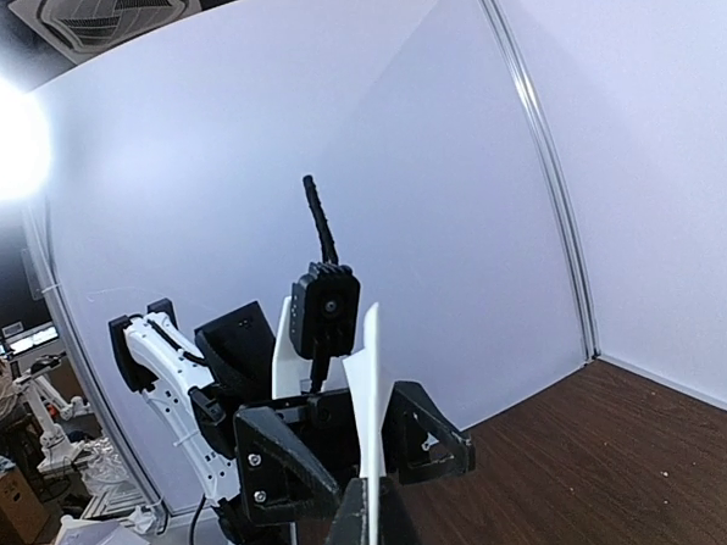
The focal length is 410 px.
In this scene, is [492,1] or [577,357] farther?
[577,357]

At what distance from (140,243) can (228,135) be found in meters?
0.245

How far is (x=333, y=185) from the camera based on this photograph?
0.720 meters

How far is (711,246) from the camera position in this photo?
473mm

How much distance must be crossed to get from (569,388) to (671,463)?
312 millimetres

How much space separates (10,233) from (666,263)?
122.8 centimetres

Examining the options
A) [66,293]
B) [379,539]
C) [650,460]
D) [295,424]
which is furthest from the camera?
[66,293]

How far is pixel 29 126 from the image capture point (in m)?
0.583

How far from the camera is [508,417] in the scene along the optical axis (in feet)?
2.413

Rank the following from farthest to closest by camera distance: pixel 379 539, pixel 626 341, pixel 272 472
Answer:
pixel 626 341 > pixel 272 472 > pixel 379 539

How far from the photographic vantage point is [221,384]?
28.8 cm

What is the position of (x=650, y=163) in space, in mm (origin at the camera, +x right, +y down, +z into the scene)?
(468, -178, 548)

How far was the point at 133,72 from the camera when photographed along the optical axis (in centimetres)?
62.3

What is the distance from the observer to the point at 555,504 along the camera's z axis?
1.562 feet

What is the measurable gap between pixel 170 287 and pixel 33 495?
2.915m

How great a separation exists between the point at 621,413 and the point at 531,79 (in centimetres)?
68.0

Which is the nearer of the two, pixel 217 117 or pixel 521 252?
pixel 217 117

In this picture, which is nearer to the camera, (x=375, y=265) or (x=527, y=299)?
(x=375, y=265)

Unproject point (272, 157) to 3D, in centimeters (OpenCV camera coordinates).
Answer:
(-15.9, -20.0, 69.4)

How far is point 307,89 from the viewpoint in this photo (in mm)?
695

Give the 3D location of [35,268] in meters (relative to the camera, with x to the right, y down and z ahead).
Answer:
(-0.622, -0.008, 0.616)

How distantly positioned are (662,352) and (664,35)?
554 mm

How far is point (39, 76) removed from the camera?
1.827m
